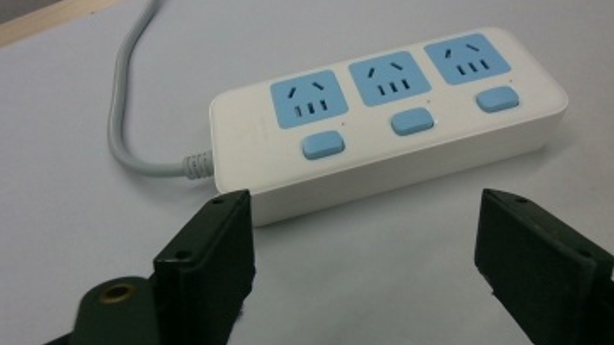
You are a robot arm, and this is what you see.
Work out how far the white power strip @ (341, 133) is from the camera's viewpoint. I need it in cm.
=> 16.9 centimeters from the camera.
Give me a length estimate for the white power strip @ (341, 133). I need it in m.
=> close to 0.164 meters
